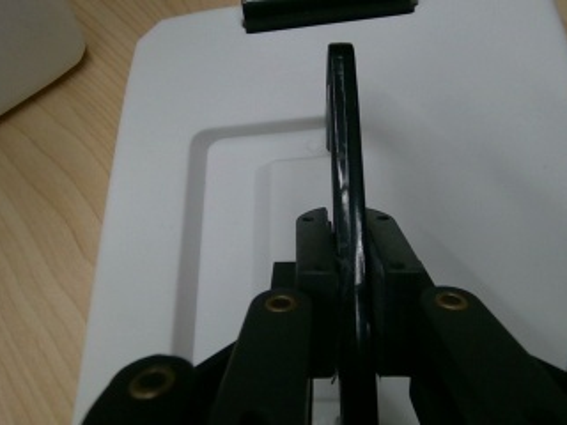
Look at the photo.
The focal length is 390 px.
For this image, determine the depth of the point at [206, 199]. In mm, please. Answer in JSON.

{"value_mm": 163}

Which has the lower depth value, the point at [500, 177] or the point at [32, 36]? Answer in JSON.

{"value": "point at [500, 177]"}

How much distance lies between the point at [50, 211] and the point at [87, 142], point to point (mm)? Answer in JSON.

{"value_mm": 37}

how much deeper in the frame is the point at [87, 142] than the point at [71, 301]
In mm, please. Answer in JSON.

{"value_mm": 26}

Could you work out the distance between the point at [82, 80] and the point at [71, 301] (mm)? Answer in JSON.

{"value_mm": 117}

